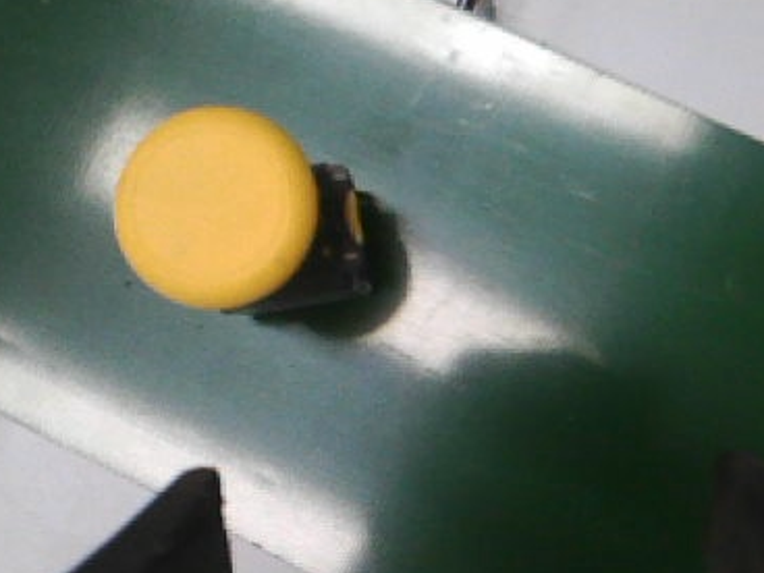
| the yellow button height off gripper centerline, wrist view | Up by 1.9 centimetres |
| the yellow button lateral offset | Left by 4.6 centimetres |
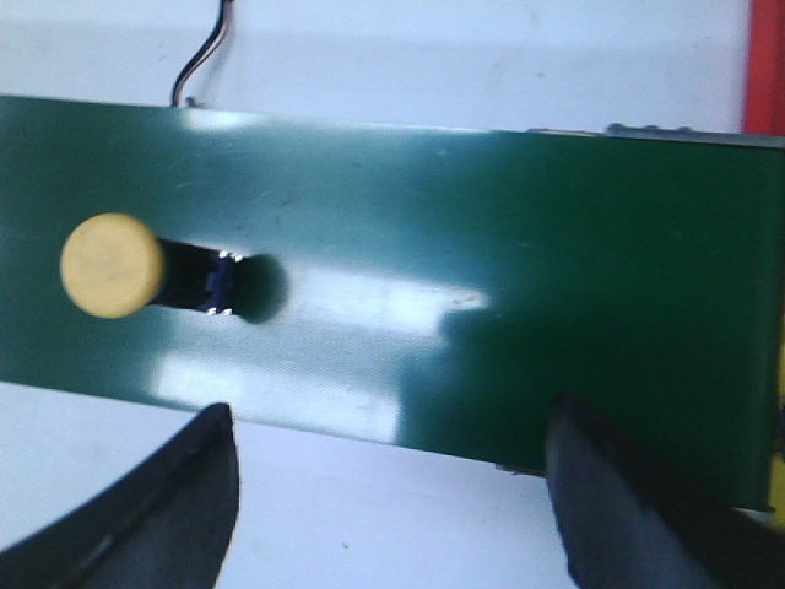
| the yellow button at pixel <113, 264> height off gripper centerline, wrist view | Up by 1.7 centimetres |
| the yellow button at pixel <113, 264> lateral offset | Left by 7.8 centimetres |
